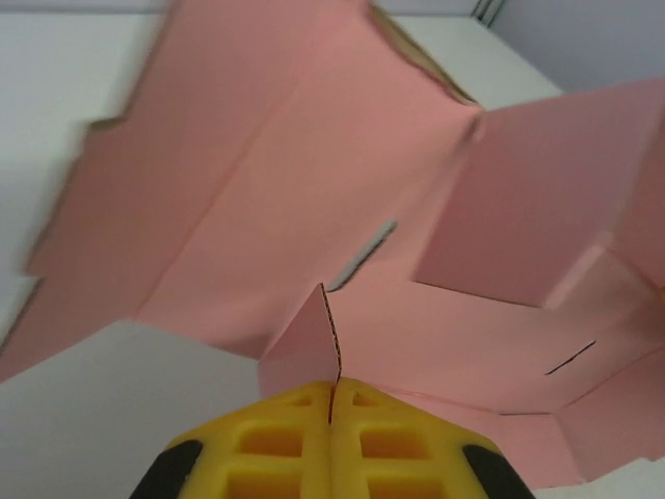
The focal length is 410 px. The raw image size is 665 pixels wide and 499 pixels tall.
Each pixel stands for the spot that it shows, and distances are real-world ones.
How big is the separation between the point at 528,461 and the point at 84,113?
352 mm

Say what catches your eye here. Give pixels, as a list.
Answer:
- paper box (312, 177)

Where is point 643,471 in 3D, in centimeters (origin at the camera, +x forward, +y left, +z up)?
(24.1, -18.7, -13.2)

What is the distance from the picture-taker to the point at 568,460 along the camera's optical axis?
0.23 meters

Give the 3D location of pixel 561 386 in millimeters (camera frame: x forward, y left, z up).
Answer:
(223, -128, -75)

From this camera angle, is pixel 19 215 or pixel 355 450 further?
pixel 19 215

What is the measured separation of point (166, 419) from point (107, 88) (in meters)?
0.24

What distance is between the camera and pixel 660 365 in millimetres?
203

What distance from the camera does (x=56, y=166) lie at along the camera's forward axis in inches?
9.71

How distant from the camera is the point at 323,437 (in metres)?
0.07

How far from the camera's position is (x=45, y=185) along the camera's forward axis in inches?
9.35

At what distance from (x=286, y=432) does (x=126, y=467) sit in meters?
0.14

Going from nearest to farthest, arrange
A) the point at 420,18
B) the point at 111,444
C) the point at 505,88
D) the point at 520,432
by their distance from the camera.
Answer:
the point at 111,444 < the point at 520,432 < the point at 505,88 < the point at 420,18

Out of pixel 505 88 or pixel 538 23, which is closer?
pixel 505 88

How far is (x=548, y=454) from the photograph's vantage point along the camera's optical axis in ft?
0.74

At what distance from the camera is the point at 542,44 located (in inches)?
23.08

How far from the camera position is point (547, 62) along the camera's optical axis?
59.0 centimetres

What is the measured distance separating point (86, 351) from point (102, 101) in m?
0.19
